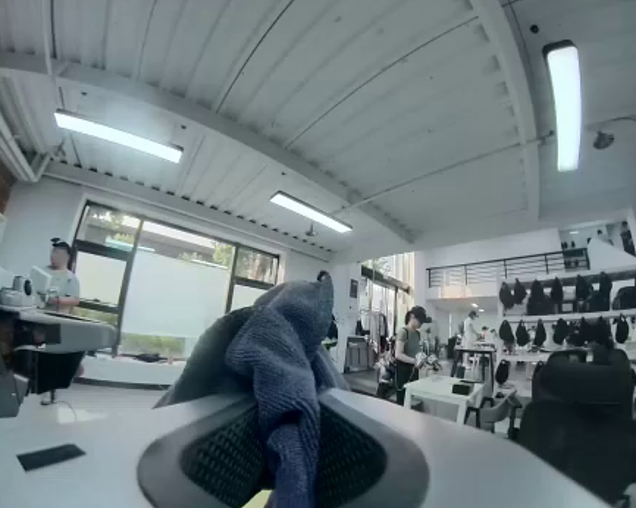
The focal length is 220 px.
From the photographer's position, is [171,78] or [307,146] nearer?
[171,78]

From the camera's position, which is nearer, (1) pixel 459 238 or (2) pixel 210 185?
(2) pixel 210 185

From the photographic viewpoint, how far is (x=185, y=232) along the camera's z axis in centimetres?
343.7

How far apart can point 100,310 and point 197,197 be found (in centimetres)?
229.4

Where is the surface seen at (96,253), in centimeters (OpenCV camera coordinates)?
(-328.8, -8.1, 240.0)

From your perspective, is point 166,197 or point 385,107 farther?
point 166,197

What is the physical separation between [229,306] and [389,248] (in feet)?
10.28

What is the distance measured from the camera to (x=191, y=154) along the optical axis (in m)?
2.19

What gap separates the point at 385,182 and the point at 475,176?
103.2 centimetres

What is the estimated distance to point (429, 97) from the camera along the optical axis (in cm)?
147.5

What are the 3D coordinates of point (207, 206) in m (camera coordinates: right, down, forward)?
(-1.788, -0.812, 3.366)

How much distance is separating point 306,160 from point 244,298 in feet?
9.21

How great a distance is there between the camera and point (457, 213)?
3.02 m

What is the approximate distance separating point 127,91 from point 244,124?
40.92 inches

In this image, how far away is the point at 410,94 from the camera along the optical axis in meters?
1.48

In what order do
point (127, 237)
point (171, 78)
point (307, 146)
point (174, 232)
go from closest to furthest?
point (171, 78) → point (307, 146) → point (127, 237) → point (174, 232)

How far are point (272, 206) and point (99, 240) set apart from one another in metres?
2.78

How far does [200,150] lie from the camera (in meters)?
2.13

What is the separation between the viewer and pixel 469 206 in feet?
9.16

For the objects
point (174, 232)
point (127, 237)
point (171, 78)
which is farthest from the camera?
point (174, 232)

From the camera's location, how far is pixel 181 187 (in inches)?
111.18

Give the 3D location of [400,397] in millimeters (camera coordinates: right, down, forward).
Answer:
(957, 1573, 2161)

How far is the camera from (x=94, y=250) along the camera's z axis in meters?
2.39
